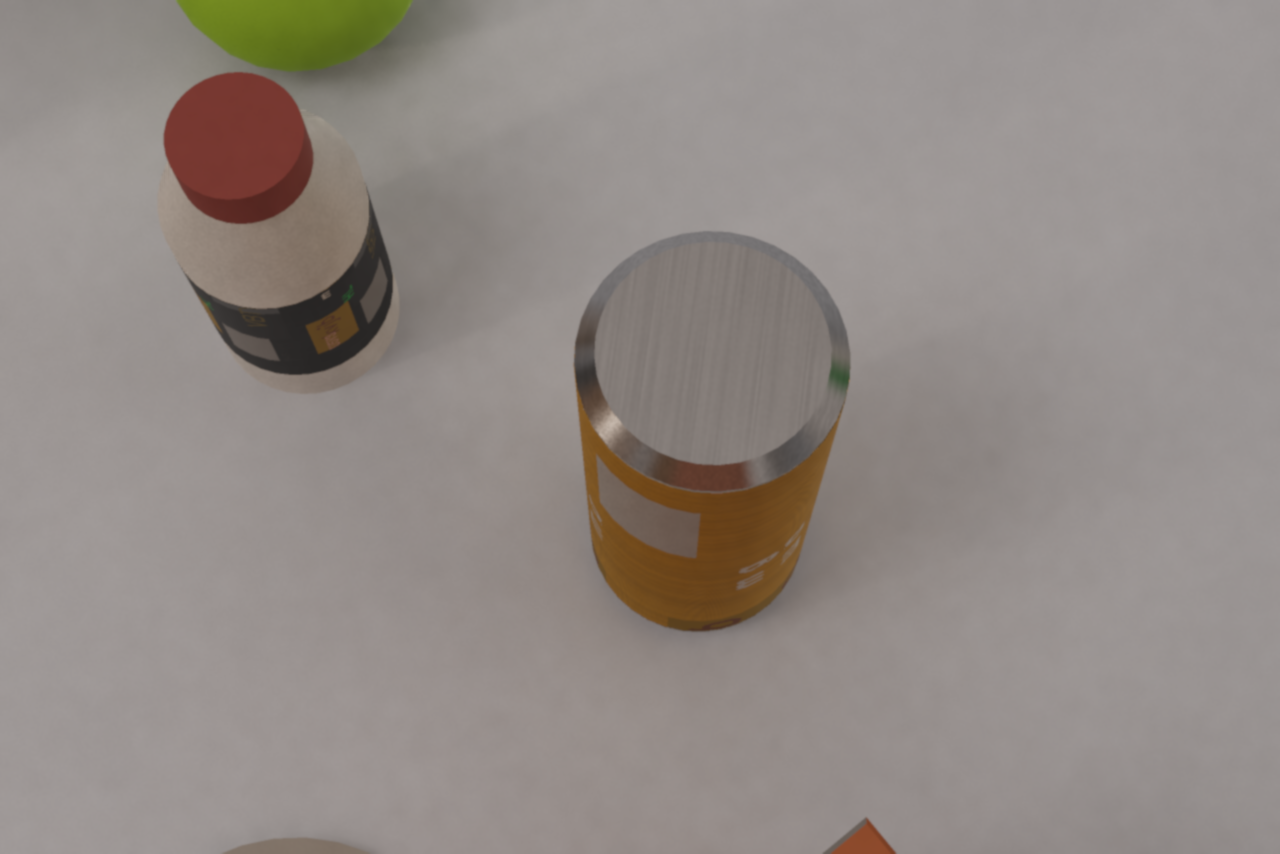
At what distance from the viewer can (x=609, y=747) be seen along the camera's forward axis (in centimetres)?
49.5

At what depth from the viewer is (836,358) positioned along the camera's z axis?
385 mm

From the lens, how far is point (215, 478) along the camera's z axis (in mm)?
516

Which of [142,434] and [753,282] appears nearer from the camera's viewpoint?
[753,282]

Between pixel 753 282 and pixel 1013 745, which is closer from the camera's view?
pixel 753 282

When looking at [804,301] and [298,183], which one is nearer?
[804,301]

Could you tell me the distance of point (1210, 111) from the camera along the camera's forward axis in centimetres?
54.7

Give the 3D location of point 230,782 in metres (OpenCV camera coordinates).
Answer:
(-0.100, 0.086, 0.493)

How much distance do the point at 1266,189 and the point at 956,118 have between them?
0.084 m

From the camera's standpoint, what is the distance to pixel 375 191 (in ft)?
1.773

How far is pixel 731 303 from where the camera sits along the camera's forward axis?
1.269 ft

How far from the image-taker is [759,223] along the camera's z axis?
1.763ft

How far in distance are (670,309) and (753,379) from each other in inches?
0.83

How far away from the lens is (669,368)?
383mm

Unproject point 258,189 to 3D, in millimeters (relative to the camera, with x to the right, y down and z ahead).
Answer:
(-81, -50, 428)

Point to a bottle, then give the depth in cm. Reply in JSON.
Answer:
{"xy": [276, 234], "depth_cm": 44.5}

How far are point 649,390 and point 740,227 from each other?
6.46 inches

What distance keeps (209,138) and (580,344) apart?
103mm
